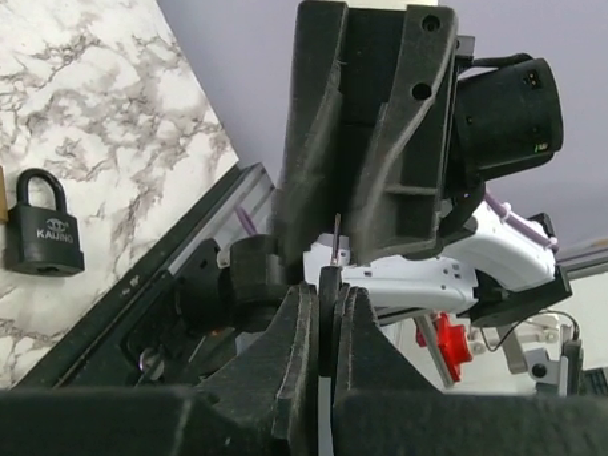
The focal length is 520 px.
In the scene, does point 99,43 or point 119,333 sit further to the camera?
point 99,43

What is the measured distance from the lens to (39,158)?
46.9cm

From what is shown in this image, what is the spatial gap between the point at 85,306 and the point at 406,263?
0.993 feet

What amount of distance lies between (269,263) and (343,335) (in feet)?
1.318

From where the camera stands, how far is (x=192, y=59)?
2.459 feet

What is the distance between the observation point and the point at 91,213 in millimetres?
503

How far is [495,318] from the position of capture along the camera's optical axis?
55.8 centimetres

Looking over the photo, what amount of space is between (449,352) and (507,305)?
39.11 inches

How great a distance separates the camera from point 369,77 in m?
0.223

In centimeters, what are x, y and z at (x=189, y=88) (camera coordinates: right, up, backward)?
(-15.1, 18.6, -71.3)

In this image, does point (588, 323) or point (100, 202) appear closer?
point (100, 202)

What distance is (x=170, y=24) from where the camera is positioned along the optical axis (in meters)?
0.731

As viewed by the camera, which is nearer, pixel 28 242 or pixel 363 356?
pixel 363 356

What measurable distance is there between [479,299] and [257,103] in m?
0.424

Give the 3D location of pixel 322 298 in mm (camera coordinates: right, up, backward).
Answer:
(5, -18, -132)

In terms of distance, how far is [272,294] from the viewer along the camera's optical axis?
488 mm

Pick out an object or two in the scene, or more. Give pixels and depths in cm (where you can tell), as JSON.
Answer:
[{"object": "key", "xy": [327, 313]}, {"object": "small black padlock", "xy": [43, 226], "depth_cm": 42.3}]

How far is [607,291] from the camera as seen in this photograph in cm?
297.6
